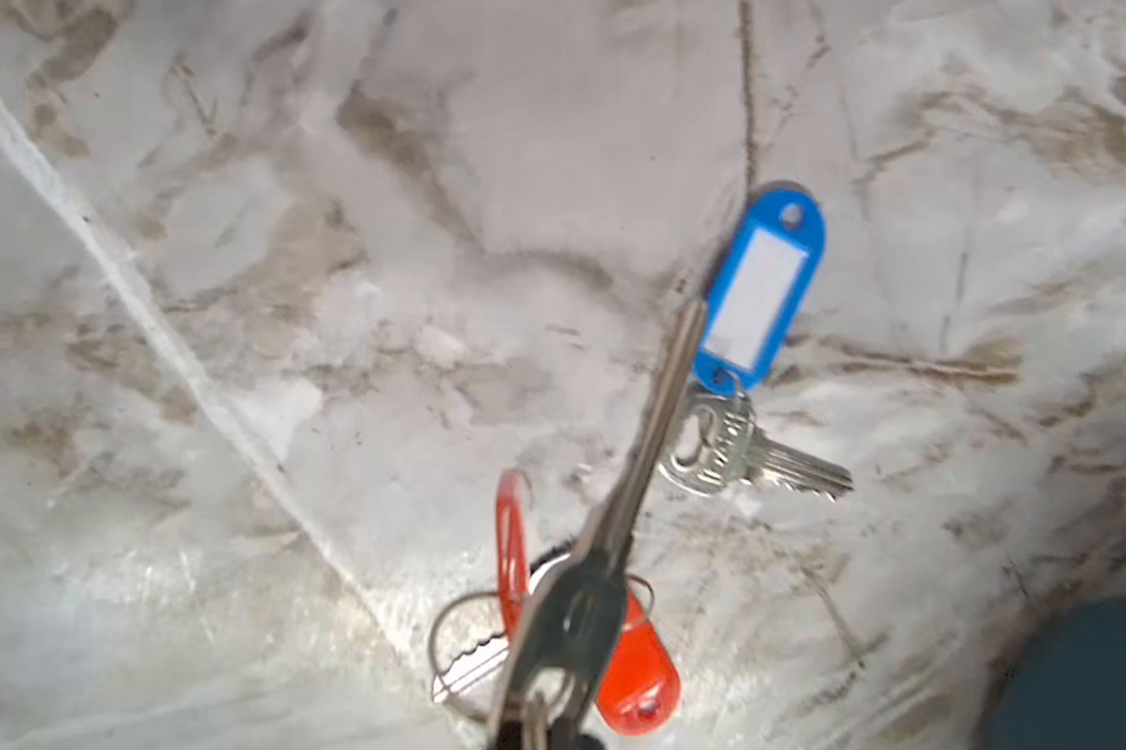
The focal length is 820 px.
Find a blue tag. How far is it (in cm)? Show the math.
Location: (783, 235)
Edge pixels: (712, 392), (802, 191)
Apparent size = √((802 - 712)² + (392 - 191)²) = 220 px
Actual size ≈ 4.8 cm
Distance = focal length · actual size / apparent size = 820 · 4.8 / 220 = 17.9 cm
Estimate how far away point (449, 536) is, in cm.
19.3
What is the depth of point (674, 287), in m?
0.190
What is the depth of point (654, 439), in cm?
19.4
